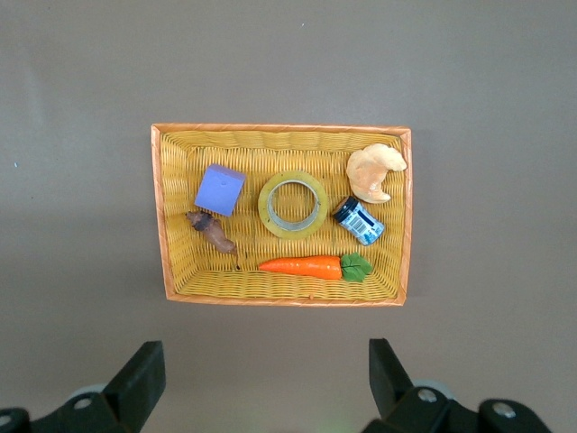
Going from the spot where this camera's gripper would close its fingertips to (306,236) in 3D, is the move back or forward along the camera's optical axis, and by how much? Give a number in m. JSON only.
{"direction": "forward", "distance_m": 0.400}

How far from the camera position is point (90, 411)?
0.324 ft

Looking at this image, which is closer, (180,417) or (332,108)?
(332,108)

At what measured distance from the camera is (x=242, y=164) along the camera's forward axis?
1.924ft

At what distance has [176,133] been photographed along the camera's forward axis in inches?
20.61

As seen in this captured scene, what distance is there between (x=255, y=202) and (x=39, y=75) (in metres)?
0.41

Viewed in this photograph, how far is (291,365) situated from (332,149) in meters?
0.40

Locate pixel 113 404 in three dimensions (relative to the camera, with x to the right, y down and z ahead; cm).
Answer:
(-5.7, 6.0, 11.1)

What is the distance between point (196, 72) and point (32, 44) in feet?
0.89

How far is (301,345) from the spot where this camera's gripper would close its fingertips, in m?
0.51

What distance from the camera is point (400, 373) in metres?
0.12

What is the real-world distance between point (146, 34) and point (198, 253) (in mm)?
369

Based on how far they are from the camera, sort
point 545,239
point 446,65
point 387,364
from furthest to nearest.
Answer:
1. point 545,239
2. point 446,65
3. point 387,364

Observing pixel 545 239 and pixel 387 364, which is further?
pixel 545 239

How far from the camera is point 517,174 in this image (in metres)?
0.59

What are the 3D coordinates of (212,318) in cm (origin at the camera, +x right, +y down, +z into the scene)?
(-14.3, 18.5, 63.7)

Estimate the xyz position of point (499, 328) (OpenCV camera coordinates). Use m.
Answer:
(0.383, 0.203, 0.632)

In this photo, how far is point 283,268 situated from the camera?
0.60 meters

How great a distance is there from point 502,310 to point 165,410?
0.66 metres

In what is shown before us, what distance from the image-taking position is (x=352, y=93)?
1.865ft

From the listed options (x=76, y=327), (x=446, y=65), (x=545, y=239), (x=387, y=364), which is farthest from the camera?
(x=76, y=327)

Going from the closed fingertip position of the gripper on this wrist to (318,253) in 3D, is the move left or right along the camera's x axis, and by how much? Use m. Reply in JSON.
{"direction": "right", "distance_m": 0.060}

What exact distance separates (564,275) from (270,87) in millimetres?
610

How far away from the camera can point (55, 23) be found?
558 millimetres

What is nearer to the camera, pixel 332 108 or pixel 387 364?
pixel 387 364

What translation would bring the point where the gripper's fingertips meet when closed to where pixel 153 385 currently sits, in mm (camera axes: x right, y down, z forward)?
(-44, 7, -26)

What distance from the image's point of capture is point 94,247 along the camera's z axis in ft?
2.03
